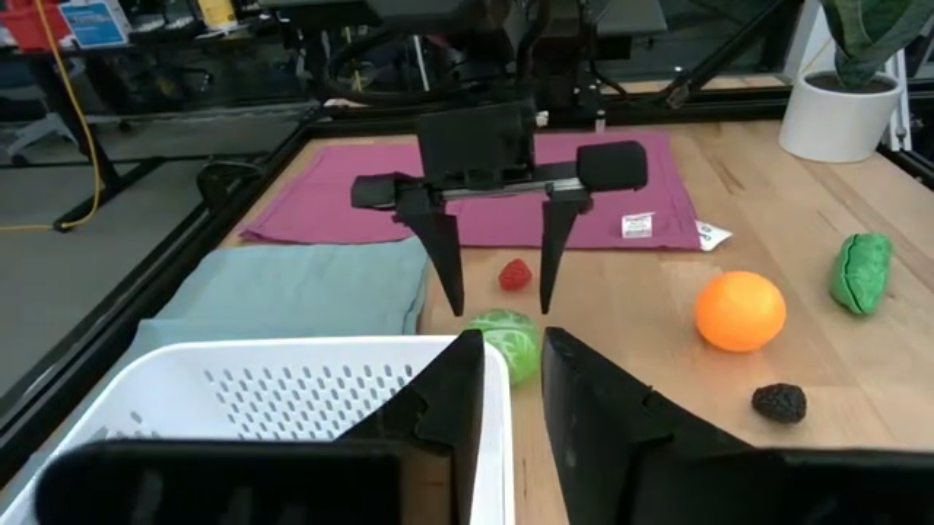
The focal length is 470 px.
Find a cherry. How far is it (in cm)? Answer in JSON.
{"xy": [514, 274], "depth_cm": 38.6}
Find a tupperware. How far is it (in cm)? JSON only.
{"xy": [263, 401], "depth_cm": 26.3}
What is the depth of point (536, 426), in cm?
29.0
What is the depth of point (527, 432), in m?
0.287
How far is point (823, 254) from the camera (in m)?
0.397
